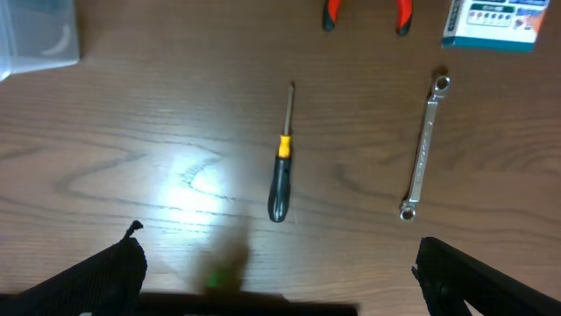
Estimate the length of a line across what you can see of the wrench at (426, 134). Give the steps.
True size ≈ 16.3 cm
Endpoints: (405, 219), (442, 76)
Size in pixels = √((442 - 405)² + (219 - 76)²) = 148 px
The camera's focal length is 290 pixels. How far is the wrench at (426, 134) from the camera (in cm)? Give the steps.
Depth = focal length · true size / size in pixels = 290 · 16.3 / 148 = 31.9 cm
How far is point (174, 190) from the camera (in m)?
0.321
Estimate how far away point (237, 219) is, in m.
0.335
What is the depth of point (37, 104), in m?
0.287
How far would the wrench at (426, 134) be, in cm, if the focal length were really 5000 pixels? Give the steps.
Depth = focal length · true size / size in pixels = 5000 · 16.3 / 148 = 550.7 cm
